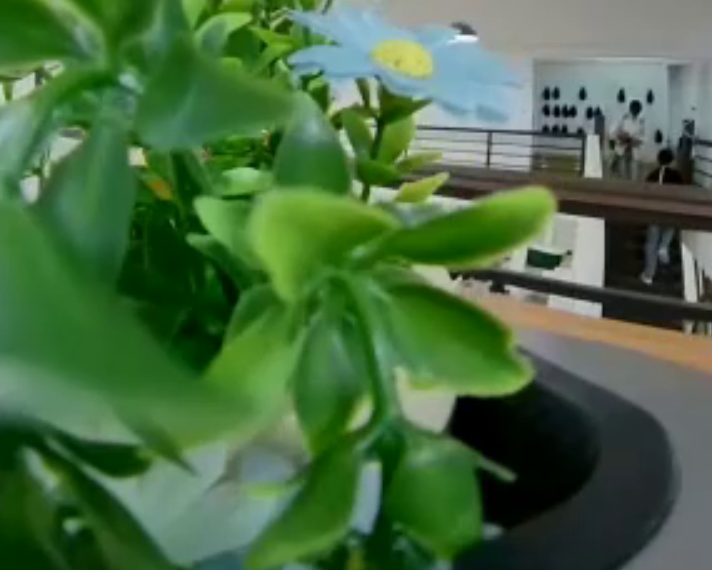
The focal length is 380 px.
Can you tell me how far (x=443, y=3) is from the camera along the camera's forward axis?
5284 millimetres

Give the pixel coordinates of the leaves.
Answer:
(171, 261)

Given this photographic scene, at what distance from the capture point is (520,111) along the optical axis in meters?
6.099

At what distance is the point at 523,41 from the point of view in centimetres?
526.5

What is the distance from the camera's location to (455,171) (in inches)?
33.30
